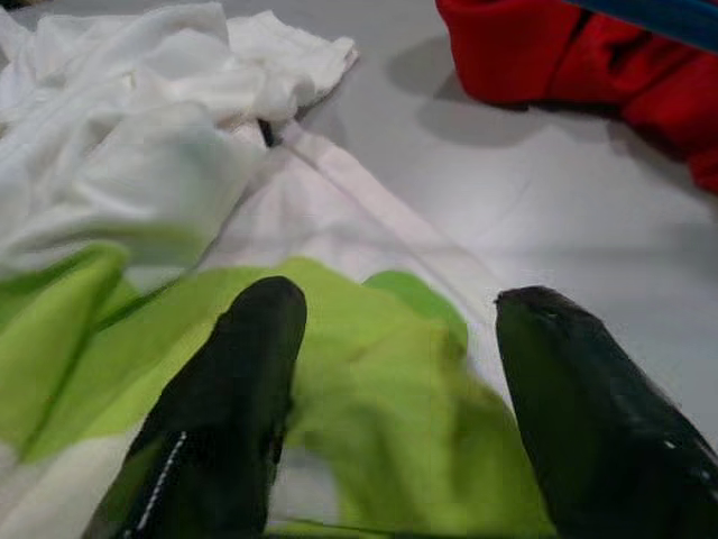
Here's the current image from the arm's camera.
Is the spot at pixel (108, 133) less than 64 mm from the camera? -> No.
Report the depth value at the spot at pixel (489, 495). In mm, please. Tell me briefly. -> Somewhere near 81 mm.
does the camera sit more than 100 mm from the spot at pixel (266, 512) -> No.
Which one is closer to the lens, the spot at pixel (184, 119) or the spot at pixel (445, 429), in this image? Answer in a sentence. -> The spot at pixel (445, 429) is the nearer one.
